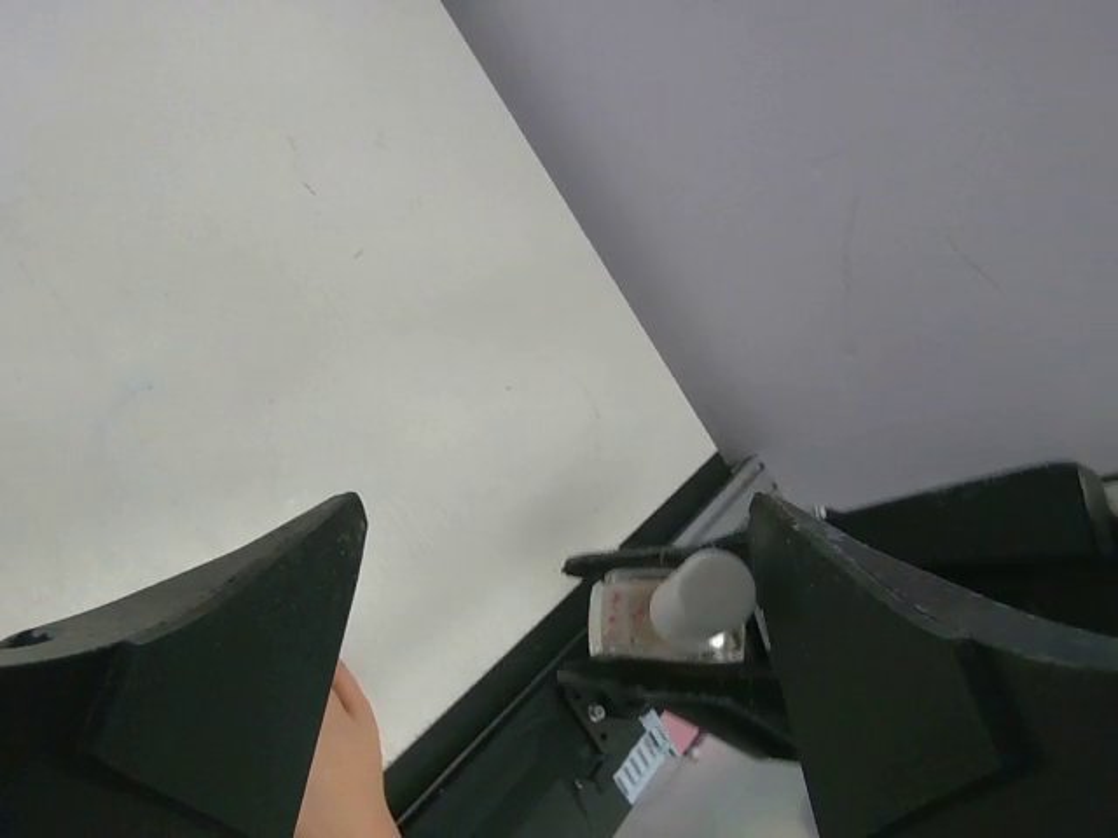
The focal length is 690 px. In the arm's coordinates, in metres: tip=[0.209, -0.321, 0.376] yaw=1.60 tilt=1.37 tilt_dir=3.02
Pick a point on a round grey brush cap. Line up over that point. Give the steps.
Round grey brush cap: at (708, 597)
Going straight down, the gripper lands at: (216, 658)
Error right in the image ≈ 0.031 m
Error up in the image ≈ -0.018 m (measured in the arm's xy plane; from this camera angle, the point appears above the landing spot)
Image right, in the arm's axes = (cos(yaw), sin(yaw)) = (cos(1.60), sin(1.60)) = (-0.029, 1.000)
Image up, in the arm's axes = (-sin(yaw), cos(yaw)) = (-1.000, -0.029)
Move = error right · image right + error up · image up = 0.031 · (-0.029, 1.000) + (-0.018) · (-1.000, -0.029) = (0.017, 0.032) m
New position = tip + move = (0.209, -0.321) + (0.017, 0.032) = (0.226, -0.289) m
Distance to move = √(0.017² + 0.032²) = 0.036 m
Lined up already (within 0.02 m)? 0.036 ≥ 0.02, so no
